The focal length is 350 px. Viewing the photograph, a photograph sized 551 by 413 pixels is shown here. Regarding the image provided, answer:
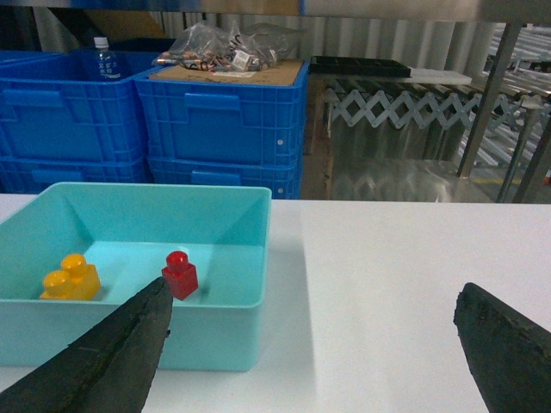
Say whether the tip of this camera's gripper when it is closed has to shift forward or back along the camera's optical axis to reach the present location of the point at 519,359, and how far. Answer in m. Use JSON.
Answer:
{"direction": "back", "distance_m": 0.025}

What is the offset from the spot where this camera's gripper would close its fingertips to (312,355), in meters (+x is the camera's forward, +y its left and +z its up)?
(0.272, -0.028, -0.129)

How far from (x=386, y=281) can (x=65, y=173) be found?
63.6cm

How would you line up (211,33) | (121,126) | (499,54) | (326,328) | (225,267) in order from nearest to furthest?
(326,328), (225,267), (121,126), (211,33), (499,54)

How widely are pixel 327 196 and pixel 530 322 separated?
1.10 metres

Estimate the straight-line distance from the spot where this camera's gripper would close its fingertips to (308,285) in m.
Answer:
0.38

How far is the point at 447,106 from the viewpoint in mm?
1532

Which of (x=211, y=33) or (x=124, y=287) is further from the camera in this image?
(x=211, y=33)

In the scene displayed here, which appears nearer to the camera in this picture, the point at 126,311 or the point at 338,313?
the point at 126,311

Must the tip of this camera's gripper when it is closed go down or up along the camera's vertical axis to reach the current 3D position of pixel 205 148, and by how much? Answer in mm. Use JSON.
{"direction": "up", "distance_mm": 157}

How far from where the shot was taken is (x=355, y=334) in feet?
1.31

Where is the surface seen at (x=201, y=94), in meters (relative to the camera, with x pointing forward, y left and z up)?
(0.636, 0.142, 0.224)

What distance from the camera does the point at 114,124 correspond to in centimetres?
65.0

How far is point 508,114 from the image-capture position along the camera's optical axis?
155.3cm

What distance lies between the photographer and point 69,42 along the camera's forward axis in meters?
1.39

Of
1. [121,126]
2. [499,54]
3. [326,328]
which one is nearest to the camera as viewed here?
[326,328]

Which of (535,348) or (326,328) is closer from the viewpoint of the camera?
(535,348)

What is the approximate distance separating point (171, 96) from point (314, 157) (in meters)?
0.56

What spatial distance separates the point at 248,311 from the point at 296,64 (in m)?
0.77

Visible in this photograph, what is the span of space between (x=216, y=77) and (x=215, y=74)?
0.089 feet

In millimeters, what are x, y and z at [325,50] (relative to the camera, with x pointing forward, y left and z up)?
(2000, -272, 962)

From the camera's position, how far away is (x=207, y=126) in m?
0.67

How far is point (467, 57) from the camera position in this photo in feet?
6.66

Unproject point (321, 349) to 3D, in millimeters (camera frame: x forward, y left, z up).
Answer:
(381, -47, -148)

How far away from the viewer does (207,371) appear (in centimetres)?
35.1

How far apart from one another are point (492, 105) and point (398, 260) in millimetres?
1074

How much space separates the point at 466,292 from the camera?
3.86 inches
